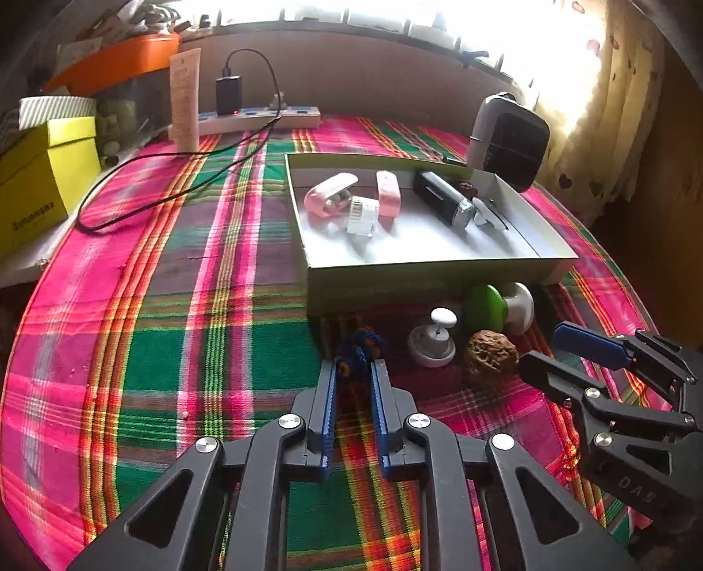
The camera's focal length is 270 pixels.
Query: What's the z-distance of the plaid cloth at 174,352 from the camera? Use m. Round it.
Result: Around 0.12 meters.
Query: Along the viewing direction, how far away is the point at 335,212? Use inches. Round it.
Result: Close to 8 inches.
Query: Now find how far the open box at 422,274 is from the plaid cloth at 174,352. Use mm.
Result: Around 138 millimeters.
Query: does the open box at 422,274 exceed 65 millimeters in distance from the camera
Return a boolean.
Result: true
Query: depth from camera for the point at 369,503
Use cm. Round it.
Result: Close to 9 centimeters.
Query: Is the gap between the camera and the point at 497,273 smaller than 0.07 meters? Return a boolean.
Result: false
